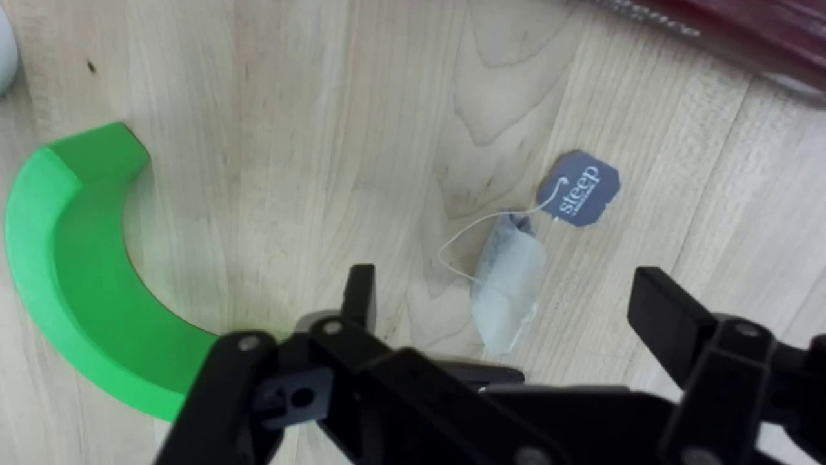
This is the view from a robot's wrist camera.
Teleop here, how wide is the dark tag so I can set the jaws? 2.7 cm
Report the depth value at the dark tag. 19.1 cm
